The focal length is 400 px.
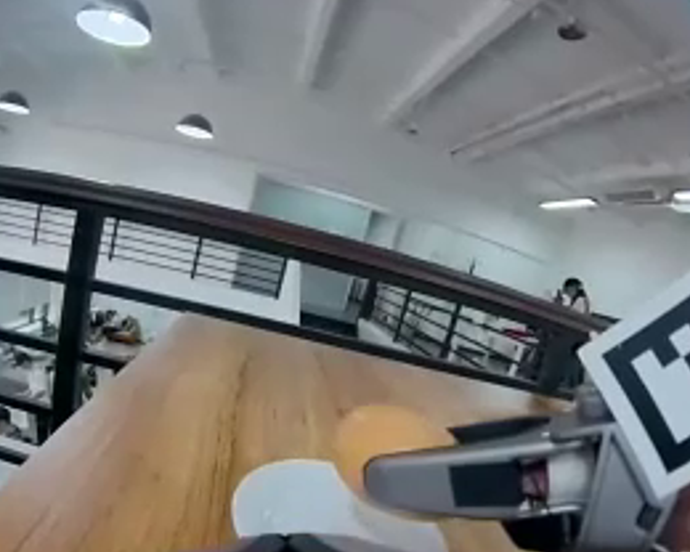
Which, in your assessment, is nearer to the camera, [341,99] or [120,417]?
[120,417]

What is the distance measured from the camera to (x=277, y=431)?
1.250ft

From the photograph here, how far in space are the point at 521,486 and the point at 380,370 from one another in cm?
60.2

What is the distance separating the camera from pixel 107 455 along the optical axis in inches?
9.73

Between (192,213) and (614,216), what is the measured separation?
23.285 feet

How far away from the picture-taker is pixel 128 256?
6.061m

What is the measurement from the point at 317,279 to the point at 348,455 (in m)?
6.606

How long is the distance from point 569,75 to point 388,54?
207.8 centimetres

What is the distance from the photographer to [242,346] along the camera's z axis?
650 mm

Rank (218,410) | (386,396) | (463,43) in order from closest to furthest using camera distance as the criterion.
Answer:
(218,410) → (386,396) → (463,43)

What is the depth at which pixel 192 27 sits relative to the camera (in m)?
4.469

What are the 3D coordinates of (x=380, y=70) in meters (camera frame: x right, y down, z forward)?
(0.531, -2.733, 5.183)

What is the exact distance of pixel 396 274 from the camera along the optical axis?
95.0 cm

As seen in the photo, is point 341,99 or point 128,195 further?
point 341,99

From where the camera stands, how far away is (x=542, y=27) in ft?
11.190

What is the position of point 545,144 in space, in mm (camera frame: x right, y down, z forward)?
(2847, -1872, 5512)

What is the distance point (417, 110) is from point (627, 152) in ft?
9.456

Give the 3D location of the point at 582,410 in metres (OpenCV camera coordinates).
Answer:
(0.105, 0.055, 0.161)

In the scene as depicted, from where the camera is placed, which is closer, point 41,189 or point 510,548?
point 510,548

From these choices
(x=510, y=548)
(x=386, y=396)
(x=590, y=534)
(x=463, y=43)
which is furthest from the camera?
(x=463, y=43)

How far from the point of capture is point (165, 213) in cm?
82.3

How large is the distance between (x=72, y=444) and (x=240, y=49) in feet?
19.662

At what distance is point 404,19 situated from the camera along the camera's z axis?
4.052m
